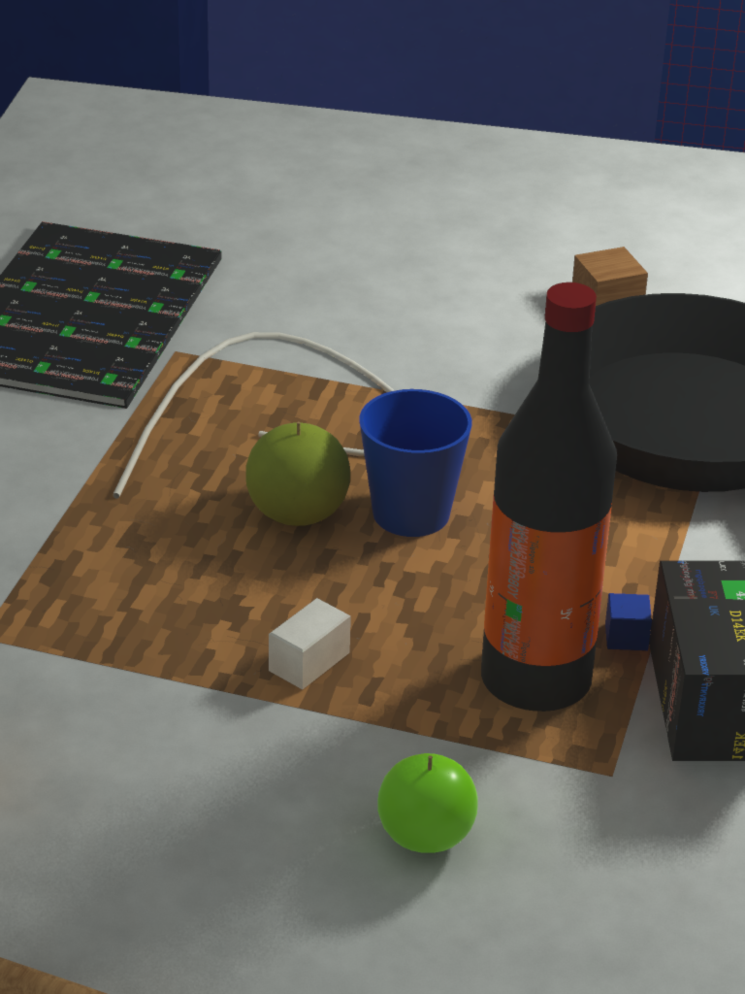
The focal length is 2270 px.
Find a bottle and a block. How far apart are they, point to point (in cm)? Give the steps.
Bottle: at (550, 522), depth ≈ 142.7 cm
Block: at (309, 644), depth ≈ 151.5 cm
Gap in the image plane ≈ 17.4 cm
Depth gap = 151.5 − 142.7 = 8.8 cm
Total distance = √(gap in the image plane² + depth gap²) = √(17.4² + 8.8²) = 19.5 cm
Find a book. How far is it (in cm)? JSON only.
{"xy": [94, 311], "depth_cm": 189.4}
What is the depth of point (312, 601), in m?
1.552
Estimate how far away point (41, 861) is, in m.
1.396
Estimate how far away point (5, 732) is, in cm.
148.9
